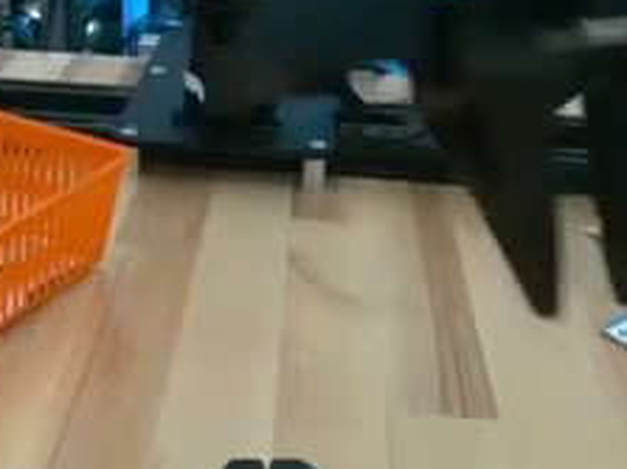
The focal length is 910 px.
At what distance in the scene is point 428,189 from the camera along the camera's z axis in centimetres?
56.3

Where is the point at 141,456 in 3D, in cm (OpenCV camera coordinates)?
(-6.5, 8.4, 33.3)

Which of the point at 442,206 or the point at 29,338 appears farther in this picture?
the point at 442,206

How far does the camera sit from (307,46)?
0.252 m

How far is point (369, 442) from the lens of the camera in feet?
1.164

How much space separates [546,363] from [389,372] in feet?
0.236

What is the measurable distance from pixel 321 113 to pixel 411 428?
0.876ft

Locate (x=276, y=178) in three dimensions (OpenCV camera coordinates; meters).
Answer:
(-0.024, -0.033, 0.563)

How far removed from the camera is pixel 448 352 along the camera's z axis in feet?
1.358

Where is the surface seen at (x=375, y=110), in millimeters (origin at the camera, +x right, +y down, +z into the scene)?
(37, -78, 613)

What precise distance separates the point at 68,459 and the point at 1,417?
3.8 cm

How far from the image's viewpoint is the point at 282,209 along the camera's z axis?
525mm

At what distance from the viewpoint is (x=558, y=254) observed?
29.3 cm

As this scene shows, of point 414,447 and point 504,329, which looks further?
point 504,329

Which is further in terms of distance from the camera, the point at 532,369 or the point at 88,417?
the point at 532,369

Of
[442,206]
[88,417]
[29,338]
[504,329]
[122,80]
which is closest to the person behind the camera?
[88,417]

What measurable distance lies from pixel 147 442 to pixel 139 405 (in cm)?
2.2

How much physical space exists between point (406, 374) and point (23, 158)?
0.731ft

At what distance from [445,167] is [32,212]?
27.1 centimetres

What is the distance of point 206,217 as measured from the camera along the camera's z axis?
0.507m

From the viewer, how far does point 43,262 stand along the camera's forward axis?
15.77 inches

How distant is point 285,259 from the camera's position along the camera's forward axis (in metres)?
0.476

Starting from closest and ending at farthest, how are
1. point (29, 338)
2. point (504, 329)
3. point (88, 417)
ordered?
point (88, 417) → point (29, 338) → point (504, 329)
